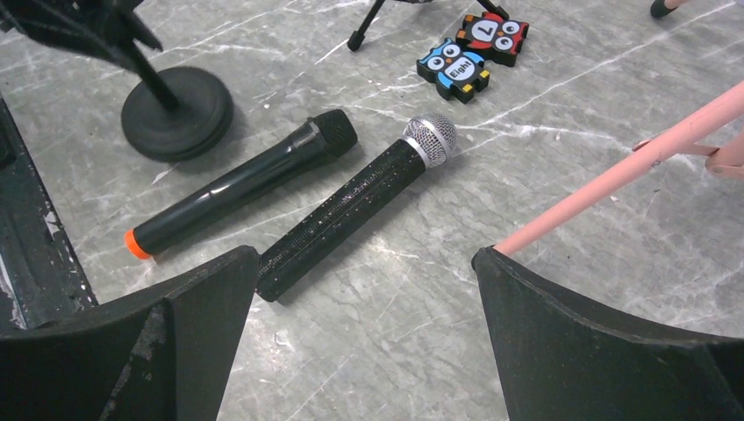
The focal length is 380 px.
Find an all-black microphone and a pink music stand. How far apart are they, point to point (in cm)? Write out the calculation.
All-black microphone: pixel (324, 138), depth ~ 35.4 cm
Pink music stand: pixel (719, 113), depth ~ 18.6 cm
Gap across the image ~ 22.0 cm
Depth gap = 35.4 - 18.6 = 16.8 cm
Straight-line distance = sqrt(gap across the image**2 + depth gap**2) = sqrt(22.0**2 + 16.8**2) = 27.7 cm
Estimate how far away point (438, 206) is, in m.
0.36
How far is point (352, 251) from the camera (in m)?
0.35
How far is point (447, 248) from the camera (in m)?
0.34
